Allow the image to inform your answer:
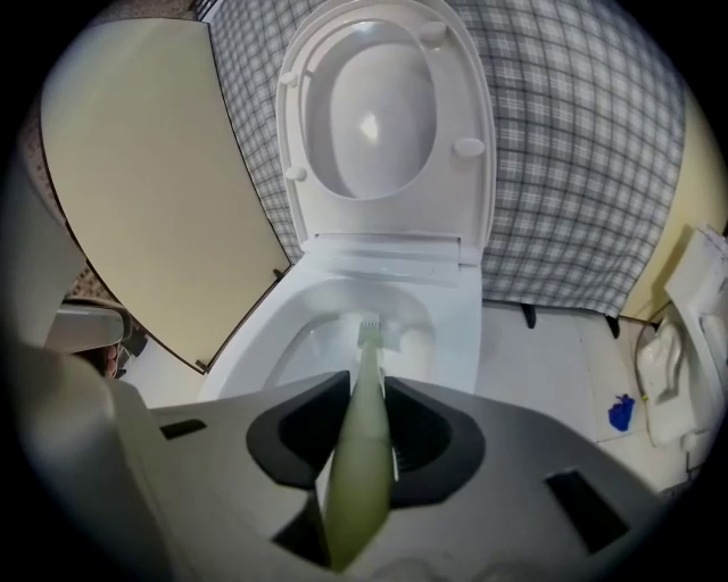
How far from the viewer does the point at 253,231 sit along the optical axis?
0.866 meters

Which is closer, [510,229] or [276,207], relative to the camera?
[510,229]

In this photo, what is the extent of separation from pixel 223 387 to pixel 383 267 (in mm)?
310

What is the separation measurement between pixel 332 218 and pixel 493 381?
0.686 m

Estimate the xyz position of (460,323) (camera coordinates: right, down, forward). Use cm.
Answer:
(11.9, 4.3, 20.0)

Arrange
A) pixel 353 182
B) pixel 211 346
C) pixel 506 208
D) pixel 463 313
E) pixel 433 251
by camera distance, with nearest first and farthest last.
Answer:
pixel 463 313, pixel 433 251, pixel 353 182, pixel 506 208, pixel 211 346

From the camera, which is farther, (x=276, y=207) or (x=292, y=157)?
(x=276, y=207)

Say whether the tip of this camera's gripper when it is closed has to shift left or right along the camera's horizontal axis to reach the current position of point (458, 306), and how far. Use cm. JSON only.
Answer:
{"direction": "right", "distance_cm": 13.4}

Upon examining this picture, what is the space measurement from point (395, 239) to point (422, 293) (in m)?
0.113

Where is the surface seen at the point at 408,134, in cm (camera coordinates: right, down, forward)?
(7.0, -25.3, 21.9)

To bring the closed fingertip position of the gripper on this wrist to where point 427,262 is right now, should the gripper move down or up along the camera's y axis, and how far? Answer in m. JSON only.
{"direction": "up", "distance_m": 0.098}

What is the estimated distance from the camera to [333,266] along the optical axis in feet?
1.062

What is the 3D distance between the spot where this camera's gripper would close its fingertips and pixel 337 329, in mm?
303

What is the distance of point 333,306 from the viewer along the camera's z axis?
362 millimetres

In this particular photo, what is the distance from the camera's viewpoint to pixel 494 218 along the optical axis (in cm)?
42.9

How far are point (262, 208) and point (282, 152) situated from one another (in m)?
0.798

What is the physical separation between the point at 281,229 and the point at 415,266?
37.41 inches

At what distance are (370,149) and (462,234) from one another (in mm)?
222

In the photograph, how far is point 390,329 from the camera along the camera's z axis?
361 millimetres

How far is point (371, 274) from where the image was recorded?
293mm

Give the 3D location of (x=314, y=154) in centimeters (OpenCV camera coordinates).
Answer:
(-9.5, -24.9, 26.0)

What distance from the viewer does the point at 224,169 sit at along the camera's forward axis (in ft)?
2.040

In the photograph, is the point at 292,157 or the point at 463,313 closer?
the point at 463,313

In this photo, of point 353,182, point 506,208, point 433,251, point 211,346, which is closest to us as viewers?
point 433,251

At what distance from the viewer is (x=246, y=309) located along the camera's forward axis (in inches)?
34.49

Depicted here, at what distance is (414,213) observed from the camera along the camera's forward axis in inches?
10.10

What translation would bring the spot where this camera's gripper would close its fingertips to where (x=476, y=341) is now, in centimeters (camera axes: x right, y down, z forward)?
(13.7, 0.9, 7.1)
